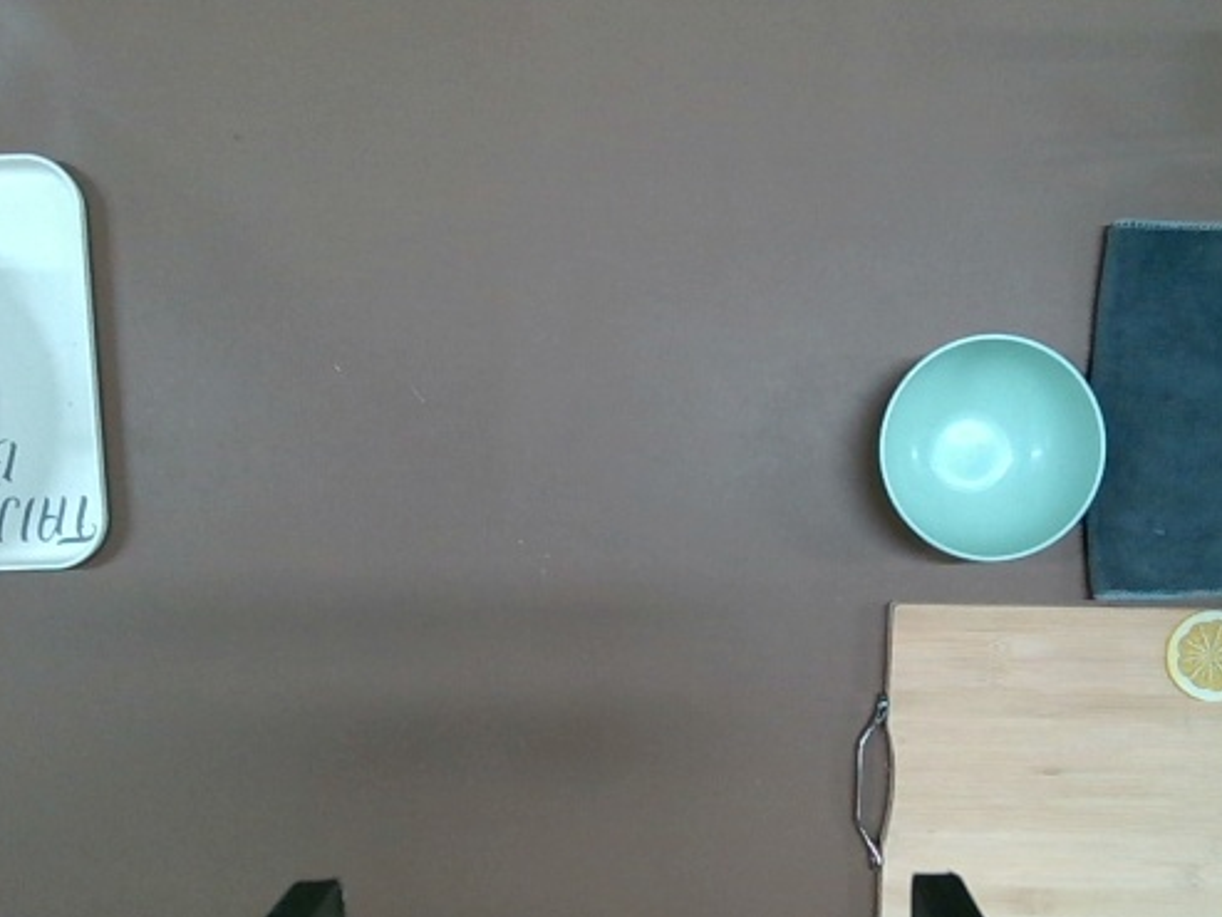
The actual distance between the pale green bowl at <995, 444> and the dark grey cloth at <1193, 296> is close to 156 millimetres.
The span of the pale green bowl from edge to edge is 131 millimetres.
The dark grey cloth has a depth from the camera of 598 millimetres.
